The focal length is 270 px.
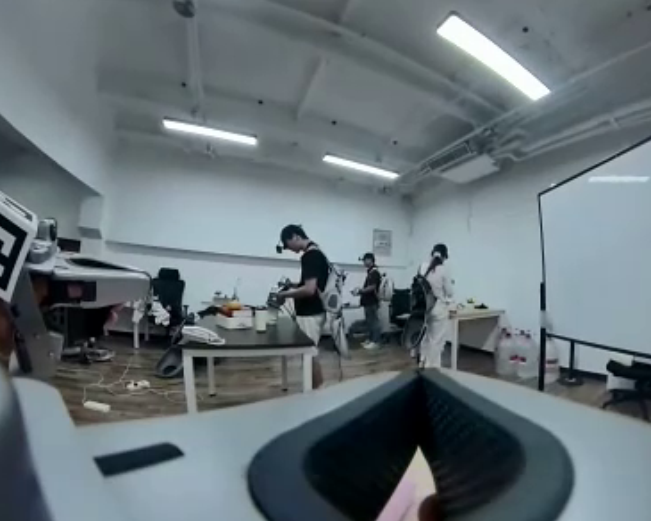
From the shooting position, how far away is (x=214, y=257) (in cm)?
465.6

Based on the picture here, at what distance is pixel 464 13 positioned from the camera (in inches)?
66.34

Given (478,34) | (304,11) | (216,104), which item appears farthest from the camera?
(216,104)

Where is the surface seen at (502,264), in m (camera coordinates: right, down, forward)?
(2.455, 0.101, 3.236)

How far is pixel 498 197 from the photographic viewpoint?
334.4 centimetres

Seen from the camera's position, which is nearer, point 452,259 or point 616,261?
point 616,261

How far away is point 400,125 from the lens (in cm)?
358.5

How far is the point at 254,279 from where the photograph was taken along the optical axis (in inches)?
189.23

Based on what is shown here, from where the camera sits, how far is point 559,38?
146.5cm

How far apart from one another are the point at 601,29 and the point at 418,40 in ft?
6.457

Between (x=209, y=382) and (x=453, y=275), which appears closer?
(x=209, y=382)

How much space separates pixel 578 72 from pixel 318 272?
363.9 cm

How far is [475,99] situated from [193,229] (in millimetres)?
4610

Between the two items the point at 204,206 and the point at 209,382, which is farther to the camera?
the point at 204,206

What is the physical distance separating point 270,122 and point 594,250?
3.941m

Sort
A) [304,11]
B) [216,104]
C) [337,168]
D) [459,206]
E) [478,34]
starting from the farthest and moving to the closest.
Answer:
[337,168], [459,206], [216,104], [304,11], [478,34]

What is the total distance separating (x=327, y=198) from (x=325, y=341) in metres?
2.607

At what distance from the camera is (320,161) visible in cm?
473.5

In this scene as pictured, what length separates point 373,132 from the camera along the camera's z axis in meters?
3.913

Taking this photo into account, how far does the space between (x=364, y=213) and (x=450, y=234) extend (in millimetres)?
1806

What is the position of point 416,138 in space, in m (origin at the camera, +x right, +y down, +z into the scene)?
(1.351, -1.957, 3.833)

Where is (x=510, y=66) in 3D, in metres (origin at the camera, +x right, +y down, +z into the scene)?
(1.290, -1.495, 1.391)

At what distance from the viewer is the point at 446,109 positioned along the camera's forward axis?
2.770 meters
